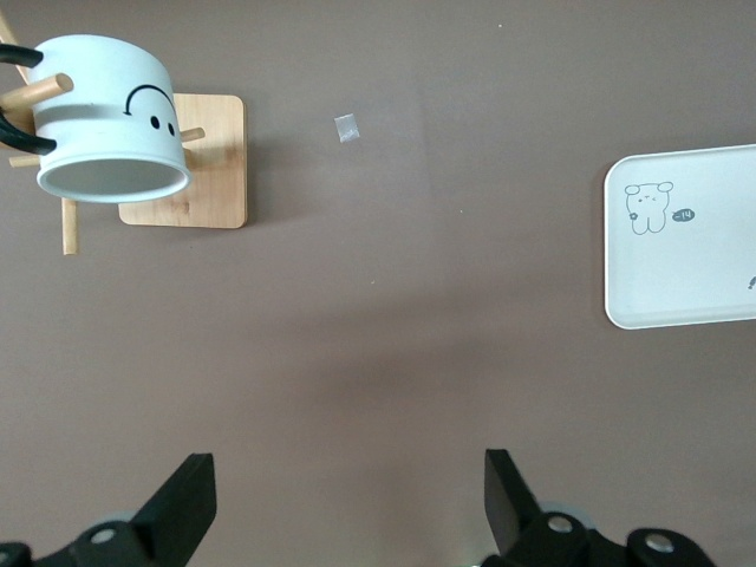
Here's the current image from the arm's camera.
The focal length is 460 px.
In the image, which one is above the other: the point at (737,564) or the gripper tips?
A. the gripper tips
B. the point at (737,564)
A
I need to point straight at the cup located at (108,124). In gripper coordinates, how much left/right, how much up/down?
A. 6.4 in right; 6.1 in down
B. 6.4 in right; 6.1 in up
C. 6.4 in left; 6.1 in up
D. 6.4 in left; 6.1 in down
C
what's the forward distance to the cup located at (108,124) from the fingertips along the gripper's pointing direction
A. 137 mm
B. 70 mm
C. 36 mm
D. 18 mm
A
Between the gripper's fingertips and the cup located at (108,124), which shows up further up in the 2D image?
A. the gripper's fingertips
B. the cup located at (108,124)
B
